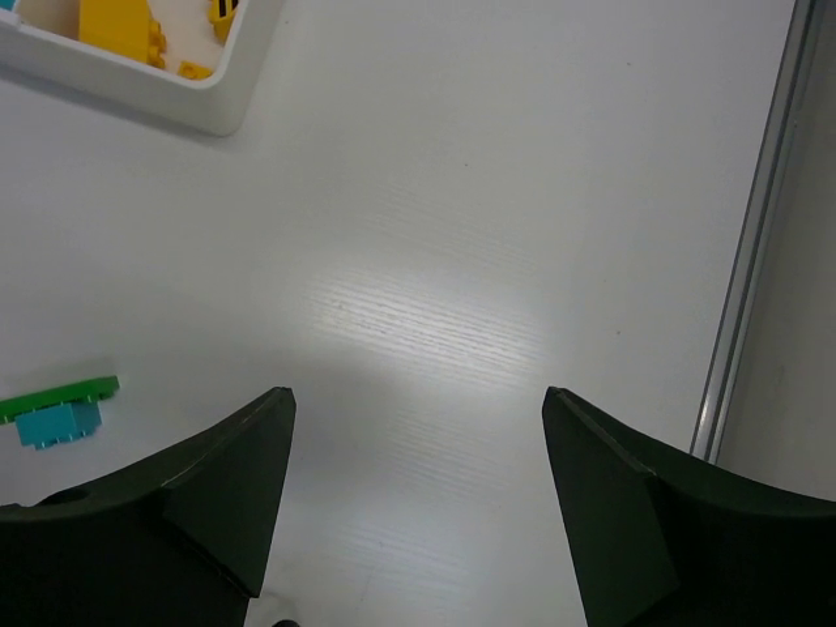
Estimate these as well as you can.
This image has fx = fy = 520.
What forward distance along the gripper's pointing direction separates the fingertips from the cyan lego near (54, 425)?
0.074 metres.
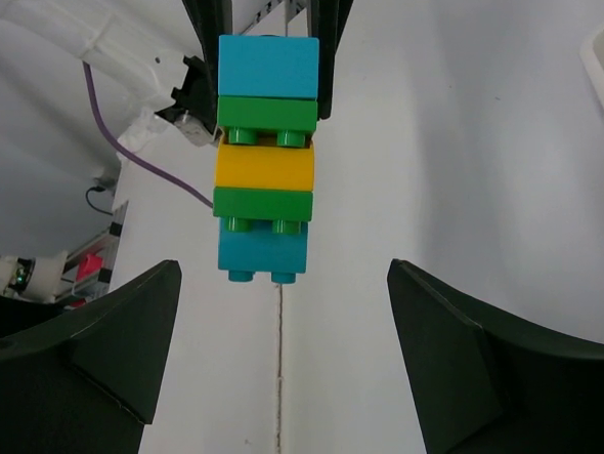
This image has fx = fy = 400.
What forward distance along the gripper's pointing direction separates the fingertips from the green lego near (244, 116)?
0.024 metres.
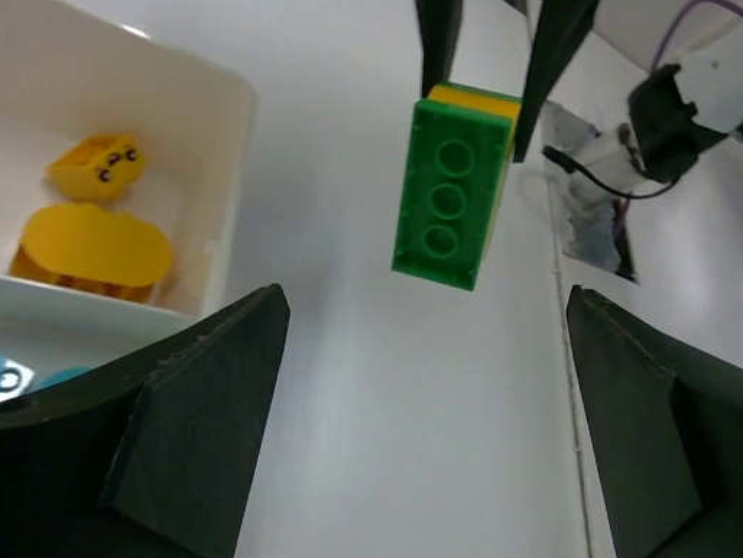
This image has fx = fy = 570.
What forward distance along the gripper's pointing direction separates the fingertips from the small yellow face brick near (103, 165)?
0.128 metres.
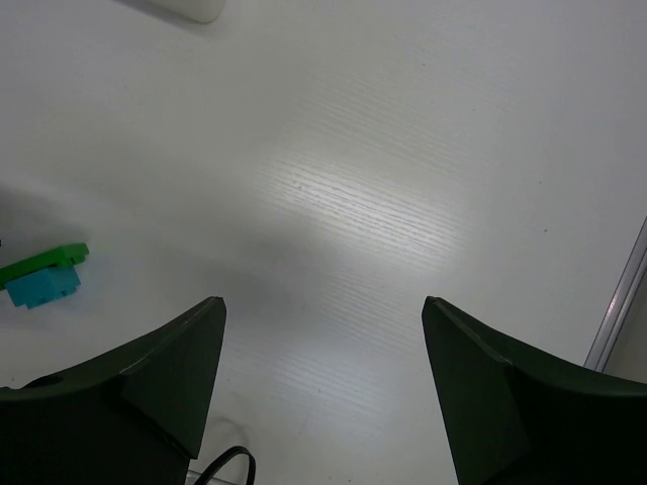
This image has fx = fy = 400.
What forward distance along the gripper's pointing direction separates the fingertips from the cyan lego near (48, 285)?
0.083 metres.
